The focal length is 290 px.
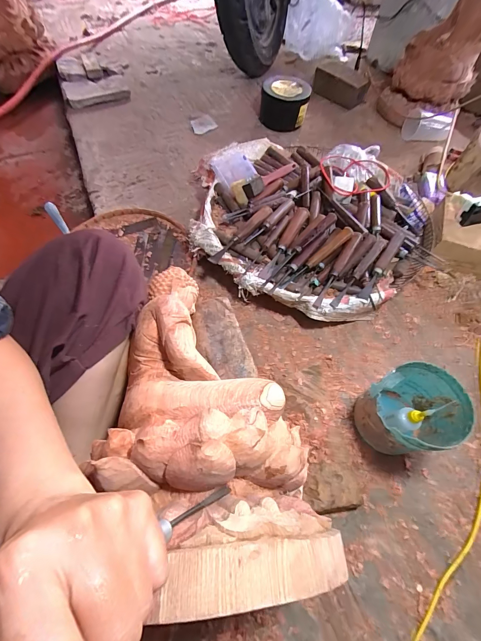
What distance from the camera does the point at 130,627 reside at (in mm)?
118

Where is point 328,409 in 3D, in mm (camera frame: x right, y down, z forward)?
(136, 138, 449)

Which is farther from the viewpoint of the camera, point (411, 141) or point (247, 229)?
point (411, 141)

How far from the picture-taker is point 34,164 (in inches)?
35.55

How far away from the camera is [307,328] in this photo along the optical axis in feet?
1.839

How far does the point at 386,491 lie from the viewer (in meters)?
0.427

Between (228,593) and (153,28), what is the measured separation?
2.059 metres

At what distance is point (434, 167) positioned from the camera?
2.577ft

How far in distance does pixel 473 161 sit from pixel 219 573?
0.965 m

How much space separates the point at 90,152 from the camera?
2.894 ft

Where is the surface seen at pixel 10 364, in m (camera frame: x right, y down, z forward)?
(-0.203, 0.039, 0.256)

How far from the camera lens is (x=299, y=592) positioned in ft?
0.609

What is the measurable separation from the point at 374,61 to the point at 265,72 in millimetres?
533

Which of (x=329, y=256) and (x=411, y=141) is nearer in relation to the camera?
(x=329, y=256)

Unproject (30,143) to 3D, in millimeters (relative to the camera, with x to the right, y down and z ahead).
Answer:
(-704, -596, 976)

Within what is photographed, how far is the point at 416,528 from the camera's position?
406 millimetres

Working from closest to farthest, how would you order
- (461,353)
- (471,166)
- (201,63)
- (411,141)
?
(461,353) < (471,166) < (411,141) < (201,63)

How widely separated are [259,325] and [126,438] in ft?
1.143

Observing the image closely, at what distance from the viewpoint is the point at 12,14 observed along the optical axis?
1.005m

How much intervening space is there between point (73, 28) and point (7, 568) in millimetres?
2130

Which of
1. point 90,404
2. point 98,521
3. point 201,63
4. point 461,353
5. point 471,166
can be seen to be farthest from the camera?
point 201,63

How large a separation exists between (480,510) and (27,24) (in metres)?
1.838
